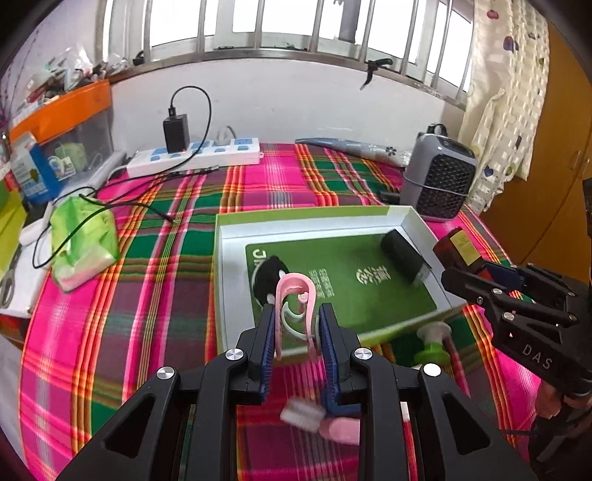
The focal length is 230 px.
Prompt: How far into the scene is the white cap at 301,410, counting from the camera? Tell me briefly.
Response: The camera is 11.8 cm from the white cap at 301,410.

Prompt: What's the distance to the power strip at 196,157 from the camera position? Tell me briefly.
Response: Close to 33.9 cm.

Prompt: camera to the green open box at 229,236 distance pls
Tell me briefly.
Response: Maybe 23.9 cm.

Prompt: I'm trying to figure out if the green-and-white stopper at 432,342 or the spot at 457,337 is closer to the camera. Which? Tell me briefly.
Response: Pretty sure it's the green-and-white stopper at 432,342.

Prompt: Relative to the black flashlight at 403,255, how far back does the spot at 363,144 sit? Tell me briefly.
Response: That's about 19.7 cm.

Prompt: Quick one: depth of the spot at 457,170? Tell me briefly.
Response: Roughly 23.9 cm.

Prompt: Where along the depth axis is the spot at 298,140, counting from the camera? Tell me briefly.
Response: 46.6 cm.

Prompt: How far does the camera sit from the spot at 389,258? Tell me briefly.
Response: Its depth is about 24.6 cm.

